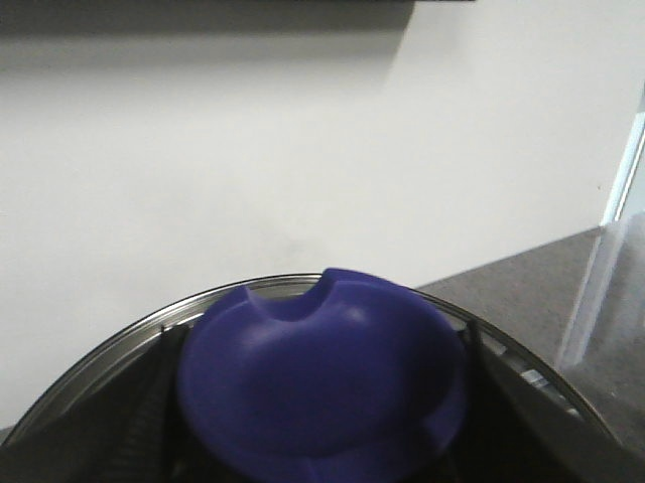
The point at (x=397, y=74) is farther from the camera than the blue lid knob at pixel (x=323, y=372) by 13.9 in.
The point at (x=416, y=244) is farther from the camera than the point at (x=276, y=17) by 6.9 in.
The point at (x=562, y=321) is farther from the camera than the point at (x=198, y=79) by 6.3 in.
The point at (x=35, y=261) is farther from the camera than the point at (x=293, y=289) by 6.4 in.
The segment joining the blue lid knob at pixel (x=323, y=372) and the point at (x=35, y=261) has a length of 12.6 in.
